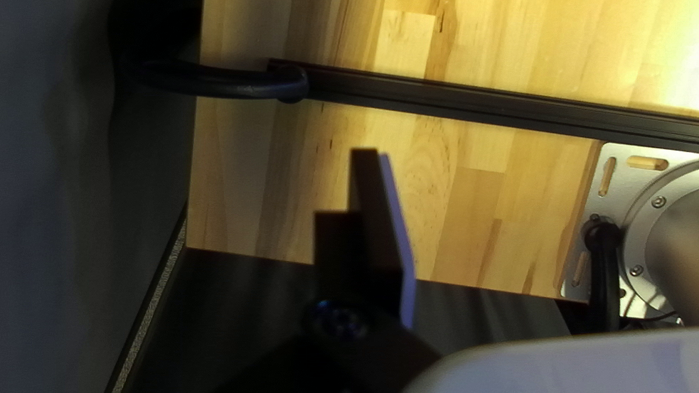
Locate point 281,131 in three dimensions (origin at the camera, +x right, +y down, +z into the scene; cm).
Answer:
(-4.9, -4.7, 53.1)

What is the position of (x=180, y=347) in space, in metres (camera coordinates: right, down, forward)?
(-0.171, 0.152, 0.750)

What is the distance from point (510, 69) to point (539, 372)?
46.0 centimetres

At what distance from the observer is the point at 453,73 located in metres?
0.517

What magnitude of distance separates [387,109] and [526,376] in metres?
0.448

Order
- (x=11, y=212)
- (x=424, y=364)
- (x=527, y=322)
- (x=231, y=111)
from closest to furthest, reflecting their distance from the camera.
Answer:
(x=424, y=364)
(x=11, y=212)
(x=231, y=111)
(x=527, y=322)

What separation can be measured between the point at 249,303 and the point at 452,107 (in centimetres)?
28.9

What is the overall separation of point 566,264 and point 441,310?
0.324 feet

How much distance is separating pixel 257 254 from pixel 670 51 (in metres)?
0.320

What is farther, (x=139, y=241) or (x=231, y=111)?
(x=139, y=241)

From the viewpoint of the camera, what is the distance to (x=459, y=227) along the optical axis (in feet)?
1.857

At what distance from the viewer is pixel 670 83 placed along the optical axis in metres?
0.521

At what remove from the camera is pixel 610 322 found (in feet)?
1.787

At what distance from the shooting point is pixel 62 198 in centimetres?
55.4

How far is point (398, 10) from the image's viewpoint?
499 mm

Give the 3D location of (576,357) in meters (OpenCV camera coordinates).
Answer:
(0.023, 0.016, 0.079)

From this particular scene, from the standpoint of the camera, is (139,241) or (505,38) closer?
(505,38)

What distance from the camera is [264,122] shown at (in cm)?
52.9

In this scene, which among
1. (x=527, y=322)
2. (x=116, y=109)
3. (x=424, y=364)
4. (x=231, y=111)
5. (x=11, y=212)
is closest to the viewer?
(x=424, y=364)

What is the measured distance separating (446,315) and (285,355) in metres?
0.484

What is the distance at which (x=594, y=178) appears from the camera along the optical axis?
546 millimetres

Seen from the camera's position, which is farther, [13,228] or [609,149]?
[609,149]

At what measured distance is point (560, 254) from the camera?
0.575 m
